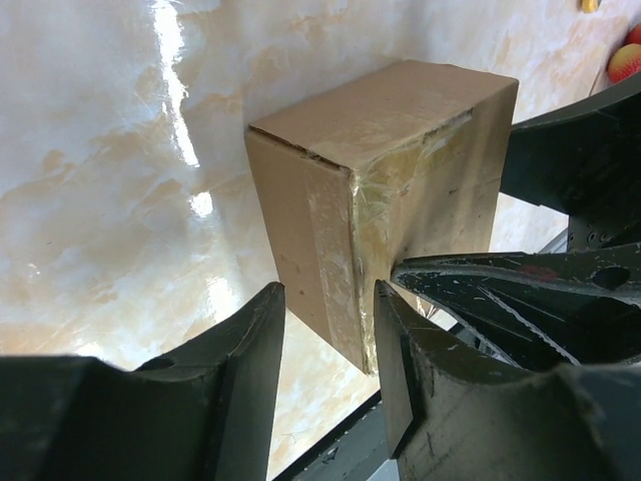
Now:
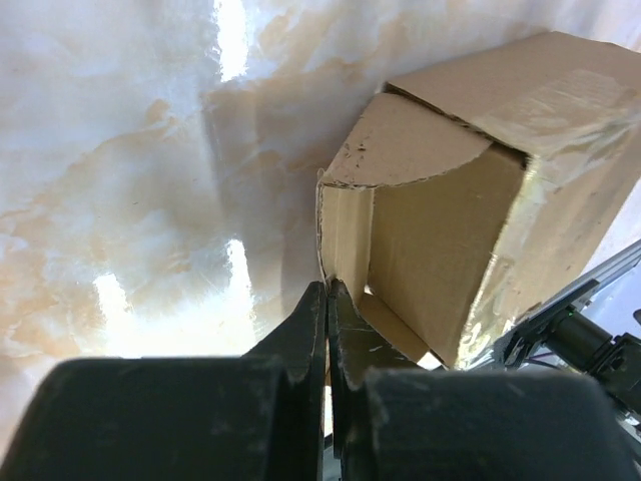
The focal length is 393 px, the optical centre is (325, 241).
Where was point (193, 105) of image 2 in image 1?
[86, 151]
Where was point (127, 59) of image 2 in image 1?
[14, 120]
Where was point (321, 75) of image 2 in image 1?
[202, 110]
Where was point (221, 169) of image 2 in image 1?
[127, 203]
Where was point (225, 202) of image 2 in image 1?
[138, 232]
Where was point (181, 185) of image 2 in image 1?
[91, 222]
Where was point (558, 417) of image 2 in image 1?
on the gripper
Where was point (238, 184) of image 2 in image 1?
[147, 214]
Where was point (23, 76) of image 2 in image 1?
out of view
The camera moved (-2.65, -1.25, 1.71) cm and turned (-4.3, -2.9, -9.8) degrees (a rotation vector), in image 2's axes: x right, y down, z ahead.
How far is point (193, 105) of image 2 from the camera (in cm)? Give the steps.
Same point in image 1: (86, 151)
Lens distortion: small
Without the rotation = (86, 151) rotated by (4.3, 2.9, 9.8) degrees = (128, 85)
Shift in x = 128 − 193 = -65 px
Pixels from centre = 128 − 325 = -197 px
Depth = (focal length × move right − pixels from centre × move ahead) ÷ shift = (393 × (-2.65) − (-197) × 1.71) ÷ (-65) = (-1041.45 − (-336.87)) ÷ (-65) = -704.58 ÷ (-65) = 10.8 cm
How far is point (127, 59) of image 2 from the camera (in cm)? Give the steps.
Same point in image 1: (14, 120)
Lens distortion: small
Without the rotation = (14, 120) rotated by (4.3, 2.9, 9.8) degrees = (63, 42)
Shift in x = 63 − 127 = -64 px
Pixels from centre = 63 − 325 = -262 px
Depth = (focal length × move right − pixels from centre × move ahead) ÷ shift = (393 × (-2.65) − (-262) × 1.71) ÷ (-64) = (-1041.45 − (-448.02)) ÷ (-64) = -593.43 ÷ (-64) = 9.3 cm
